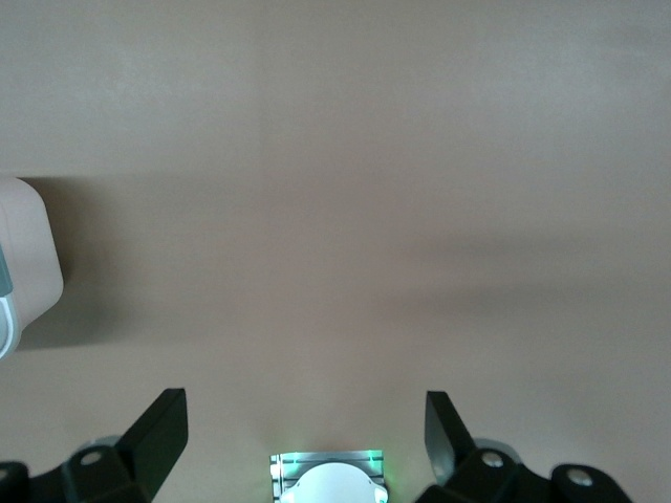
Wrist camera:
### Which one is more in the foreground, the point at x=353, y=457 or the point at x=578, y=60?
the point at x=578, y=60

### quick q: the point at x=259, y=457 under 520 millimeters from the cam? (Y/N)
N

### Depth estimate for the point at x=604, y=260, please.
625 millimeters

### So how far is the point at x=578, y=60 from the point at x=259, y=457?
788 millimeters

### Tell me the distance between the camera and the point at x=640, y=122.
571 millimeters

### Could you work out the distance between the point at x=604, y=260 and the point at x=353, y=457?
525 millimeters

